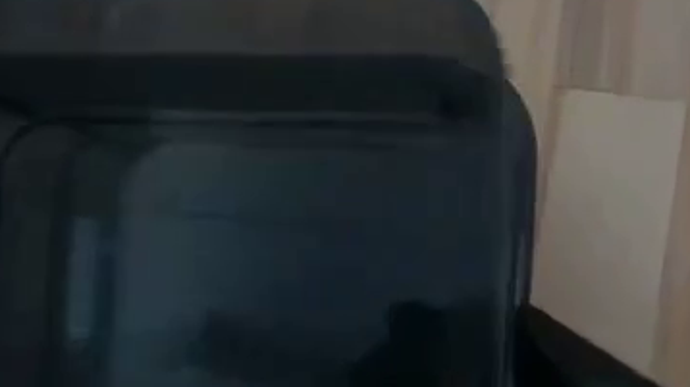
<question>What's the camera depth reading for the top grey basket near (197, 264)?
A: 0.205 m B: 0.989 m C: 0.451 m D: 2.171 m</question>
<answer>A: 0.205 m</answer>
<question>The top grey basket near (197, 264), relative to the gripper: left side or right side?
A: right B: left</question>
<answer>B: left</answer>
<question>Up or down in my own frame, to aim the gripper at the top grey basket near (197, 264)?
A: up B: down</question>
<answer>B: down</answer>
